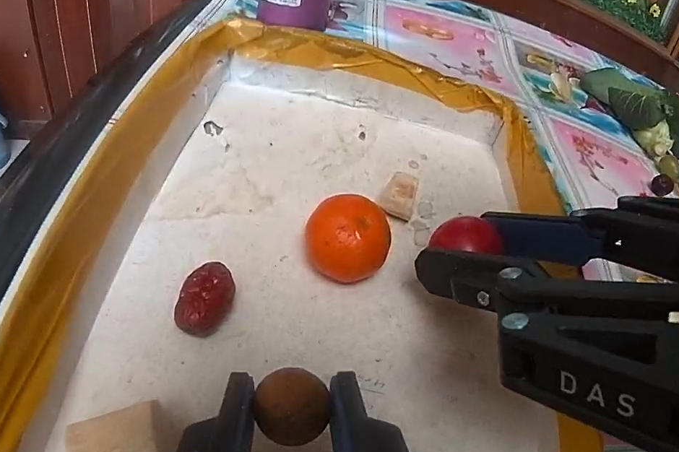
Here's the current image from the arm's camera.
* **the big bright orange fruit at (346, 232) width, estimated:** 1.3 in
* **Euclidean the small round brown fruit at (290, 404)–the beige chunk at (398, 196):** 4.9 in
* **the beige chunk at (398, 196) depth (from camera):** 7.8 in
